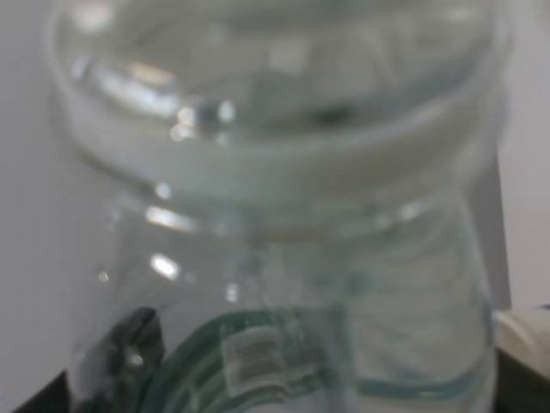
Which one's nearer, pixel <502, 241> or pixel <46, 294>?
pixel <46, 294>
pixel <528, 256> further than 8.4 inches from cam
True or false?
true
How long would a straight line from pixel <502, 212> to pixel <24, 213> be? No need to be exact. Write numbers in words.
twelve inches
